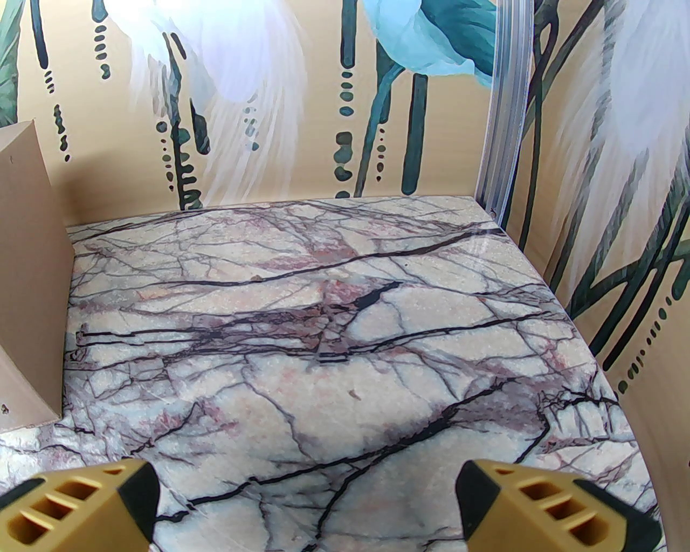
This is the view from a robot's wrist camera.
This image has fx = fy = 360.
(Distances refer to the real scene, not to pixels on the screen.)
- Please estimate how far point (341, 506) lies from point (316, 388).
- Straight line: 81 mm.
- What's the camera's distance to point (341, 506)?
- Approximately 160 mm.
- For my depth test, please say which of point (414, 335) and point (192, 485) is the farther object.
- Looks like point (414, 335).
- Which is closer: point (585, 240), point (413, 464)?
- Closer: point (413, 464)
